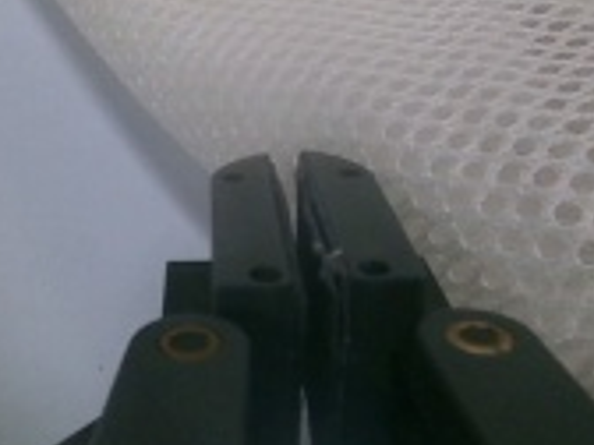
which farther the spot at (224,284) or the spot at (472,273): the spot at (472,273)
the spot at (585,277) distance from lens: 10.3 centimeters
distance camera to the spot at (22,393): 12.8 centimeters
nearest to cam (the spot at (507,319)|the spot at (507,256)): the spot at (507,319)
